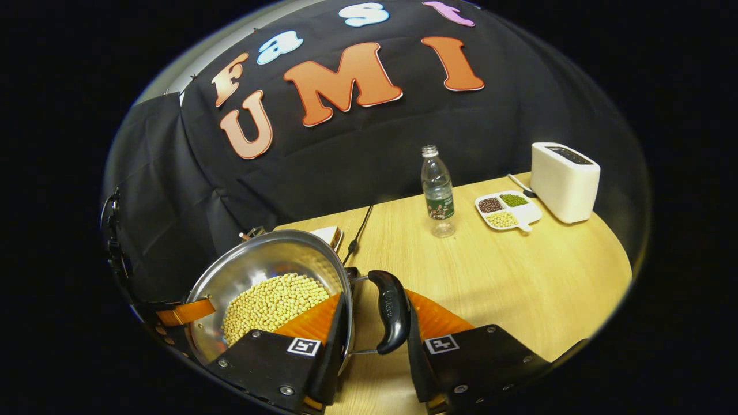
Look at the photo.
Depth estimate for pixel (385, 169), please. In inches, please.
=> 26.4in.
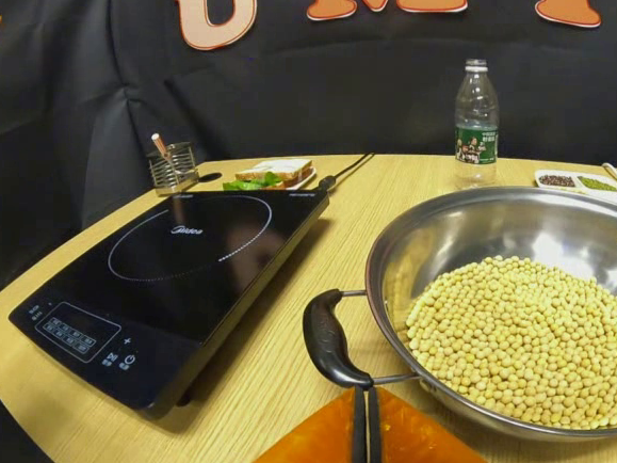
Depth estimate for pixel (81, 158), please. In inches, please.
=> 30.4in.
